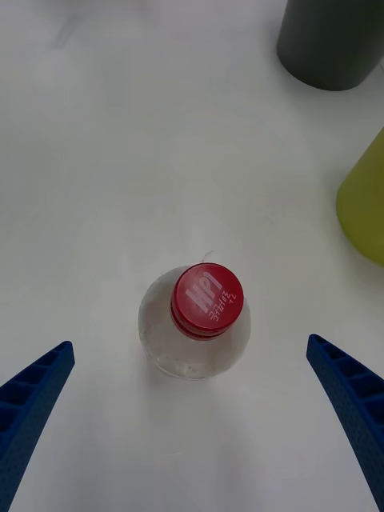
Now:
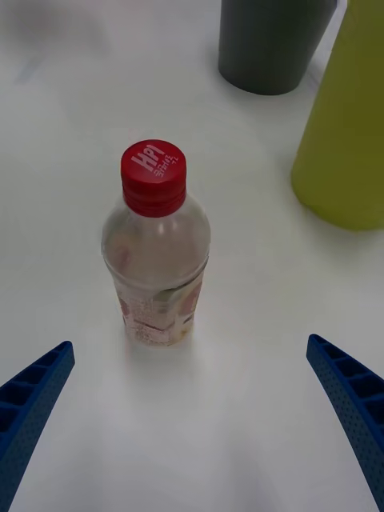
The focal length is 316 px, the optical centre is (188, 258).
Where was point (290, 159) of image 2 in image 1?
[339, 176]
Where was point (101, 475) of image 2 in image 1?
[114, 494]
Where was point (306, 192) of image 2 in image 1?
[351, 223]
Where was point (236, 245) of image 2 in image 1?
[267, 273]
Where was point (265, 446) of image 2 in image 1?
[266, 485]
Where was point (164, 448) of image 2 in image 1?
[173, 476]
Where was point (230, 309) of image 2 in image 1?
[252, 344]
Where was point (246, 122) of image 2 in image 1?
[298, 123]
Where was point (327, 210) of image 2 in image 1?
[369, 248]
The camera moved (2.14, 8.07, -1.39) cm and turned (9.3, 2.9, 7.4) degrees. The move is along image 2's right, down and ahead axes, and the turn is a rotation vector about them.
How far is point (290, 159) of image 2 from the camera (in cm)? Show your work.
In image 1: (339, 176)
Lens distortion: small
Corrected for the turn = (339, 176) rotated by (-9.3, -2.9, -7.4) degrees = (307, 213)
Disparity in y = 213 - 159 = 54 px
Pixels from centre = 213 - 258 = -45 px
Depth = (focal length * move down - pixels from centre * move ahead) / disparity = (316 * 8.07 - (-45) * (-1.39)) / 54 = (2550.12 - 62.55) / 54 = 2487.57 / 54 = 46.1 cm
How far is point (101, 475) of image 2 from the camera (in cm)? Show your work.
In image 1: (114, 494)
Lens distortion: too large to triangulate
Depth by eye: about 23.9 cm
